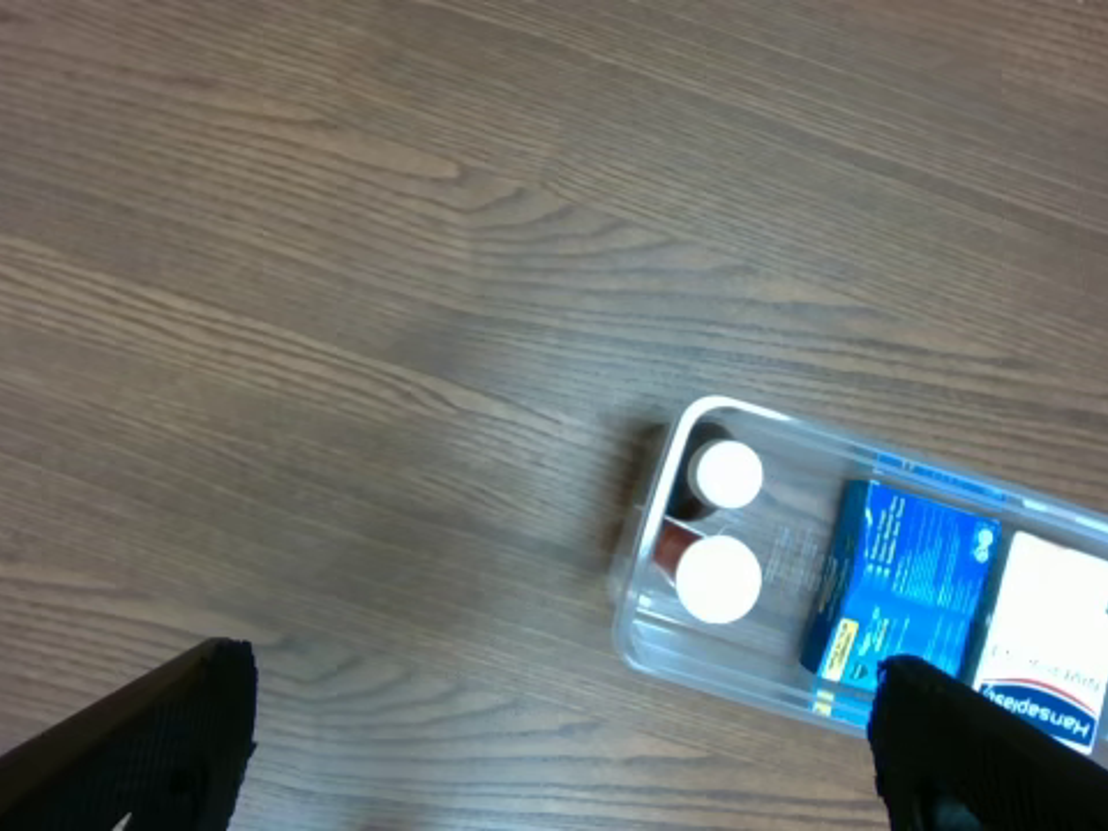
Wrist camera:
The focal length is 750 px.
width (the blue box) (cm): 8.2
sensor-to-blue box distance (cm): 41.4
